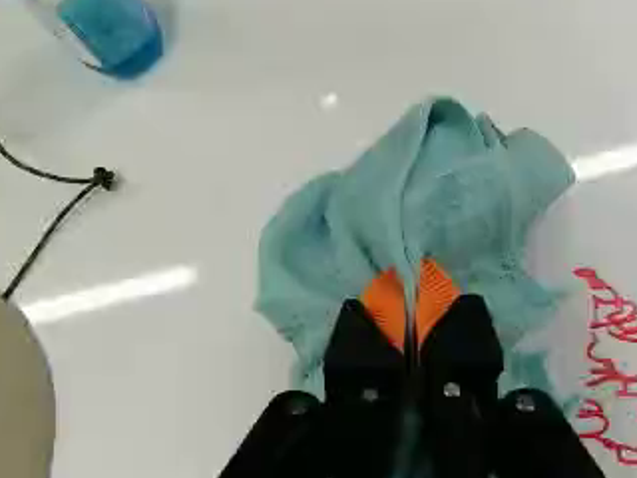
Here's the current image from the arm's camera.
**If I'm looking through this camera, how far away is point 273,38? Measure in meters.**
around 0.408 m

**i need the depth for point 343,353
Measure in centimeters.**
around 13.1 cm

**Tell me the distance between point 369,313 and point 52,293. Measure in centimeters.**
around 29.8 cm

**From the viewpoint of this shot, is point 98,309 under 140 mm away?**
no

